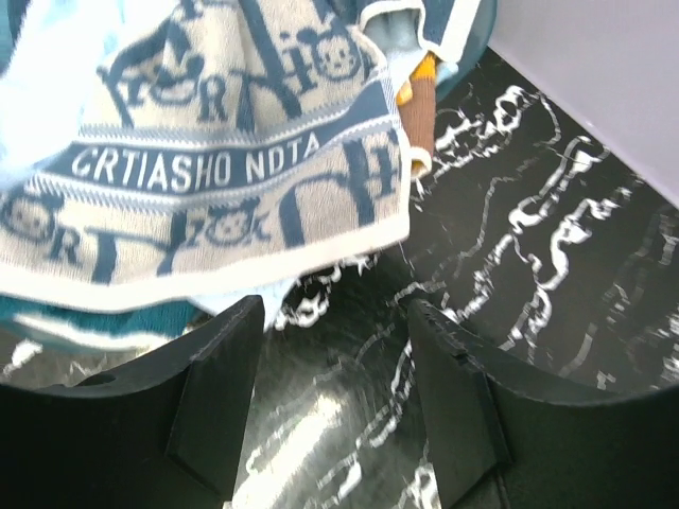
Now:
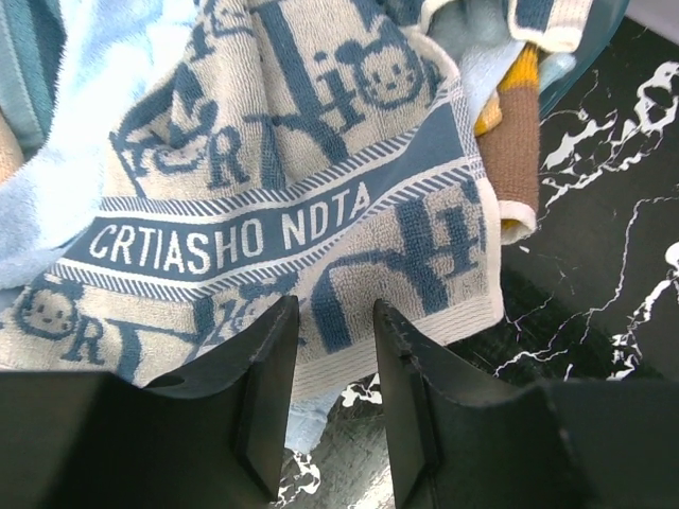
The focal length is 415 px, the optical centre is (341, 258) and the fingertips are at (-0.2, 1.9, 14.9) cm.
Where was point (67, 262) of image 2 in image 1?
[48, 177]
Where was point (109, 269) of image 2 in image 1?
[92, 185]
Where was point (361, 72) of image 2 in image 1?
[316, 51]
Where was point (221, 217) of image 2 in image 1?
[203, 148]
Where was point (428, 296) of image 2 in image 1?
[362, 211]
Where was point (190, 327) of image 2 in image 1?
[166, 236]
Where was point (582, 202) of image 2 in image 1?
[458, 177]
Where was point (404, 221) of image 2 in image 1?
[349, 153]
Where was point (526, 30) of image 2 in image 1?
[429, 42]
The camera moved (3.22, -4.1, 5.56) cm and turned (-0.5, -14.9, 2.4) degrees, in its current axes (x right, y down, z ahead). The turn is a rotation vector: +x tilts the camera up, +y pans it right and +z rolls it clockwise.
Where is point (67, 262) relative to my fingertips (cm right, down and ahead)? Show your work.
In image 1: (48, 177)
Lens distortion: small
Without the rotation = (48, 177) rotated by (0.5, 14.9, -2.4) degrees = (184, 193)
Disparity in x = 184 - 67 = 117 px
Pixels from centre = 184 - 341 = -157 px
Depth = (focal length × move right - pixels from centre × move ahead) / disparity = (415 × 3.22 - (-157) × 5.56) / 117 = (1336.3 - (-872.92)) / 117 = 2209.22 / 117 = 18.9 cm
Right of the camera = (x - centre x) × depth / focal length = (67 - 341) × 18.9 / 415 = -12.5 cm
Down from the camera = (y - centre y) × depth / focal length = (262 - 258) × 18.9 / 415 = 0.2 cm
Offset = (right, down, depth) - fingertips = (-12.5, 0.2, 18.9) - (-0.2, 1.9, 14.9) = (-12.3, -1.7, 4.0) cm
If I closed now, would that point be between the fingertips? no
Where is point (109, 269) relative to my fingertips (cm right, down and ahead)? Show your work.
In image 1: (92, 185)
Lens distortion: small
Without the rotation = (92, 185) rotated by (0.5, 14.9, -2.4) degrees = (219, 197)
Disparity in x = 219 - 109 = 110 px
Pixels from centre = 219 - 341 = -122 px
Depth = (focal length × move right - pixels from centre × move ahead) / disparity = (415 × 3.22 - (-122) × 5.56) / 110 = (1336.3 - (-678.32)) / 110 = 2014.62 / 110 = 18.3 cm
Right of the camera = (x - centre x) × depth / focal length = (109 - 341) × 18.3 / 415 = -10.2 cm
Down from the camera = (y - centre y) × depth / focal length = (269 - 258) × 18.3 / 415 = 0.5 cm
Offset = (right, down, depth) - fingertips = (-10.2, 0.5, 18.3) - (-0.2, 1.9, 14.9) = (-10.0, -1.4, 3.4) cm
If I closed now, would that point be between the fingertips? no
